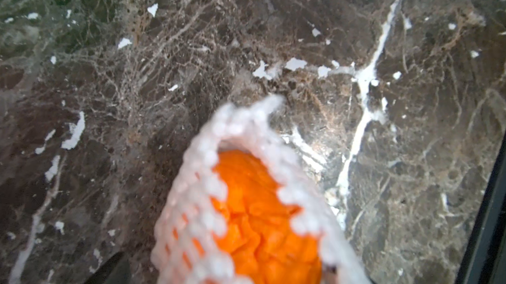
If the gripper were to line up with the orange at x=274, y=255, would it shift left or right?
right
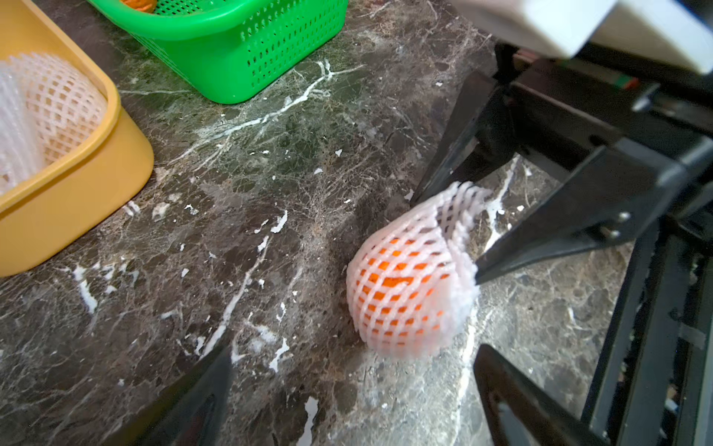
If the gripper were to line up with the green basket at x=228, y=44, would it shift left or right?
left
